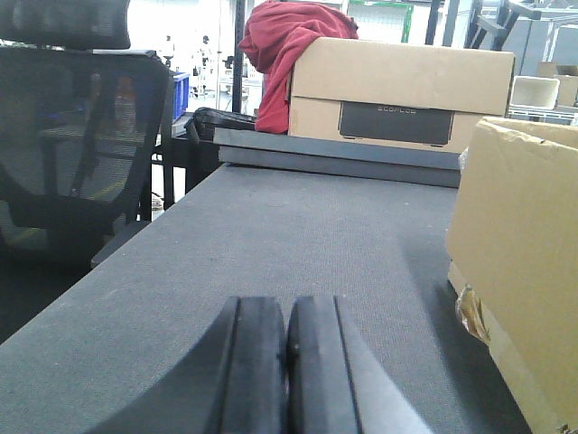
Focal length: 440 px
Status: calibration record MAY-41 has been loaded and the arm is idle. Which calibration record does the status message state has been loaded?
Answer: The status message states that calibration record MAY-41 has been loaded.
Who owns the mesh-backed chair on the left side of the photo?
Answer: The photo does not show who owns the chair, so that cannot be determined.
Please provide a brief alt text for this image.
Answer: Gripper above a dark surface near cardboard boxes
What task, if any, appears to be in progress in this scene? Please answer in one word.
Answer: Unclear
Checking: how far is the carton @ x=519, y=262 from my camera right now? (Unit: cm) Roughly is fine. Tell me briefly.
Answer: 34 centimeters or so.
